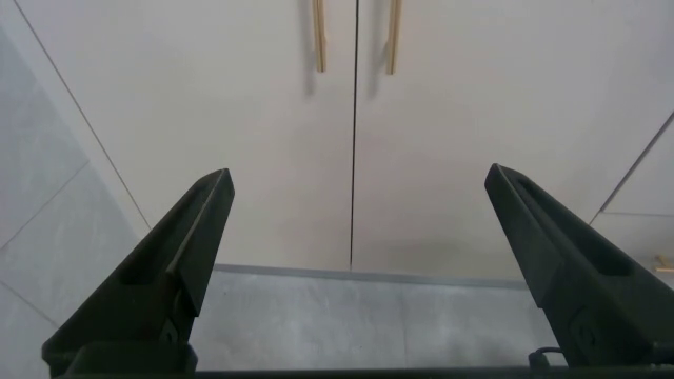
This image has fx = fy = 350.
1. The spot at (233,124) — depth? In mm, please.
Estimated at 462 mm.
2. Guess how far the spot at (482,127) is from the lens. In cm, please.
The spot at (482,127) sits about 44.4 cm away.
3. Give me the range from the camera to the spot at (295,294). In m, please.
Depth: 0.754 m.
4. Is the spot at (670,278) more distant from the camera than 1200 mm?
no
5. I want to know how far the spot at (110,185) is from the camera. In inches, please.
Roughly 22.1 in.
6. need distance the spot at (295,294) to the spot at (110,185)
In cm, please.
Close to 41.3 cm.
